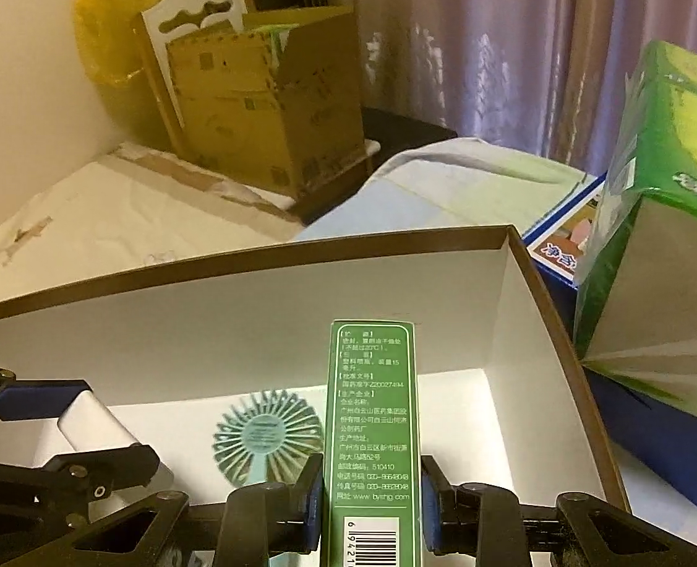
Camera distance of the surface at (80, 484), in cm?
approximately 12.4 centimetres
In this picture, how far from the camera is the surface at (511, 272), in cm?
approximately 21.4 centimetres
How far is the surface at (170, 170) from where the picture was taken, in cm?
approximately 116.6 centimetres
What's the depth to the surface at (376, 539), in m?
approximately 0.103 metres
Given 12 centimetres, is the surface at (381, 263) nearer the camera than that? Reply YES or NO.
NO
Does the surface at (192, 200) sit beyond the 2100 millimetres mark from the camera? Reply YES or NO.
NO
